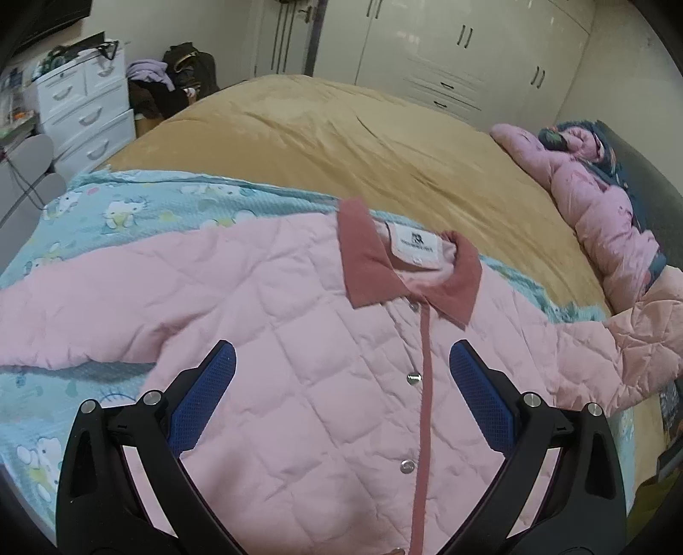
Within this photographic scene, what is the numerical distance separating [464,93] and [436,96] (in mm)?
276

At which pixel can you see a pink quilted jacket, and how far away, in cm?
[299,342], 25.9 cm

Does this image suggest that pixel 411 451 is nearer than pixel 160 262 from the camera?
Yes

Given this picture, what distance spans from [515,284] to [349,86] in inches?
51.85

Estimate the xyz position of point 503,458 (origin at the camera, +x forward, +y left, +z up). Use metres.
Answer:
(0.199, -0.185, -0.212)

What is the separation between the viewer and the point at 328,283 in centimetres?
30.8

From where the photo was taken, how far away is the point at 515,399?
0.208ft

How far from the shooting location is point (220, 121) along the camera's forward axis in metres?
0.598

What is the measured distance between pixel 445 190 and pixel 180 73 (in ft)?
6.206

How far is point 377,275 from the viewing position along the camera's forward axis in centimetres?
32.0

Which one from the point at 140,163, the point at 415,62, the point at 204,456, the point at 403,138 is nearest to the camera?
the point at 204,456

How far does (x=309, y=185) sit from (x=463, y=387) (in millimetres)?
436

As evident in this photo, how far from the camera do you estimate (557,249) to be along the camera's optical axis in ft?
1.903

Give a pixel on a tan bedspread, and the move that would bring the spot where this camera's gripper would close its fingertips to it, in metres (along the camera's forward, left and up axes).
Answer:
(342,141), offset (0.495, -0.003, 0.374)

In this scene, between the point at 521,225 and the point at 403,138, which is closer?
the point at 521,225

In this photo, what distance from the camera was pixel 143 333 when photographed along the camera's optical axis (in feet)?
0.645

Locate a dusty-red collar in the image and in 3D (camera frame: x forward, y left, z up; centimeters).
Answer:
[367,265], at (32.3, -3.3, 0.8)

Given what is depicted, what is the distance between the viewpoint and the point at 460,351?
0.101m

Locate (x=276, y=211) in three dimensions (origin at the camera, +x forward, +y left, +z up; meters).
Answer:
(0.385, 0.097, 0.091)

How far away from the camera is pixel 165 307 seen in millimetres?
222

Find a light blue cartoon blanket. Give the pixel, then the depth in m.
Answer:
(128, 205), 0.334 m

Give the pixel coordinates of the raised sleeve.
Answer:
[640,342]
